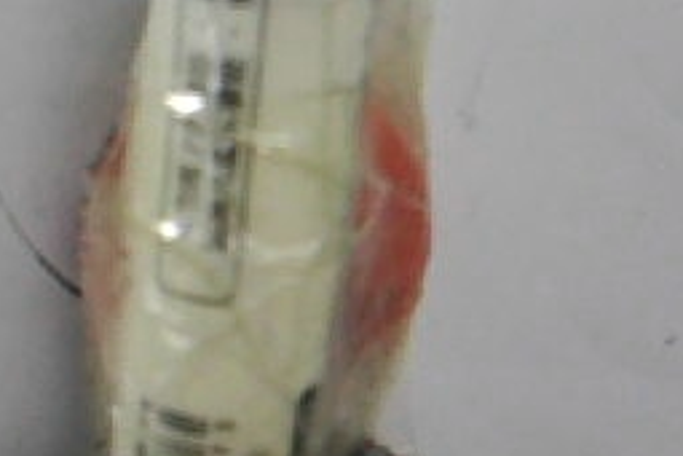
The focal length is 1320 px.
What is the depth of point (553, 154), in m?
0.117
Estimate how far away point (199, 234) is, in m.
0.090
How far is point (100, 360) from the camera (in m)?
0.105
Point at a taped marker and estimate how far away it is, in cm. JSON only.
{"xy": [237, 301], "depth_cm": 9.1}
